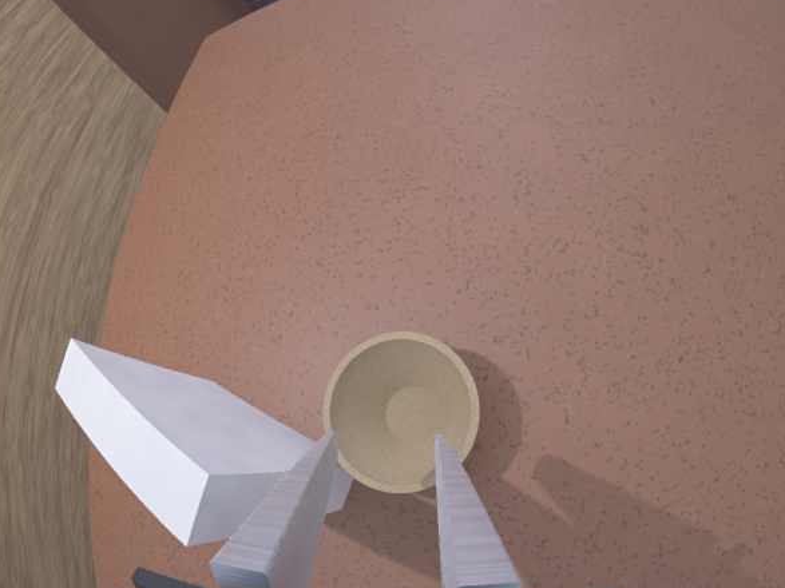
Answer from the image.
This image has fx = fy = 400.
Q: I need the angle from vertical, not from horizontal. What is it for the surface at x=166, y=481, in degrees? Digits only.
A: 90
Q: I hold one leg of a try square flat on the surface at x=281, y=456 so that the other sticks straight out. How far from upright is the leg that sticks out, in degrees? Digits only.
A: 90
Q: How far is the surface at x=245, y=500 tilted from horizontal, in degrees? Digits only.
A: 90
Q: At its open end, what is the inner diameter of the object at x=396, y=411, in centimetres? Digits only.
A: 8.6
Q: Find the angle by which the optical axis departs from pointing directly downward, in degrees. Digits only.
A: 28
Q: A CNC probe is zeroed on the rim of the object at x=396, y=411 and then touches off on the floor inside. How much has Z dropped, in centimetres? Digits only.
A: 3.3
